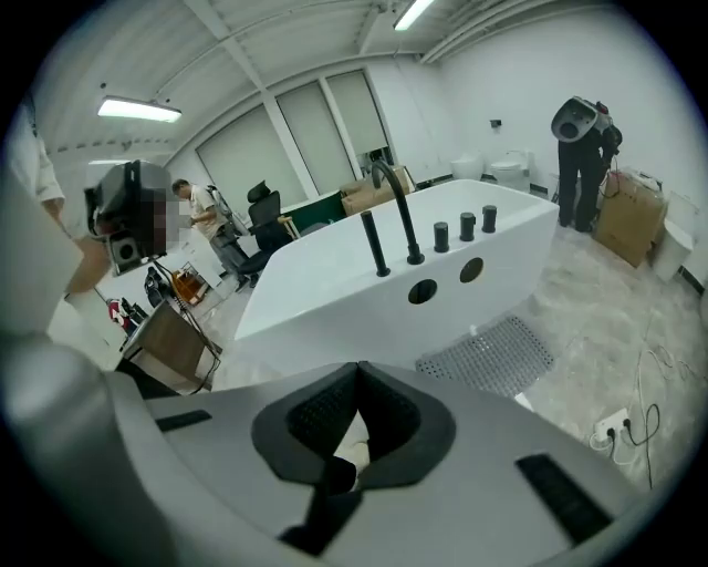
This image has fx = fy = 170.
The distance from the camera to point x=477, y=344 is 28.4 inches.
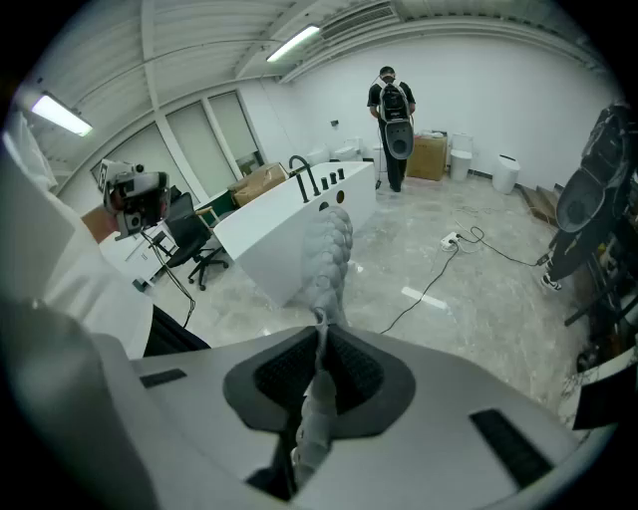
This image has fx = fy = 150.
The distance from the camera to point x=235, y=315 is 46.5 inches.
